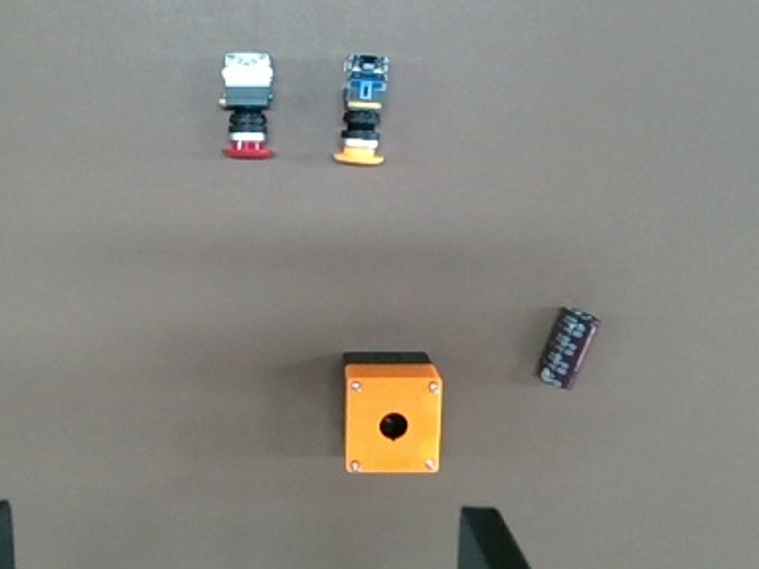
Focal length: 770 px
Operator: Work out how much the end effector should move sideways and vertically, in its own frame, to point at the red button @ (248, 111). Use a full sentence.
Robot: To line the gripper up with the red button @ (248, 111) in its own frame, it should move 20 mm to the left and 114 mm up.
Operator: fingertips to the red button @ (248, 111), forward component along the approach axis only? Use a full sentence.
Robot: For the fingertips to be even with the red button @ (248, 111), the arm must advance 432 mm.
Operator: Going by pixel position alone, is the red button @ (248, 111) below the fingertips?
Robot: No.
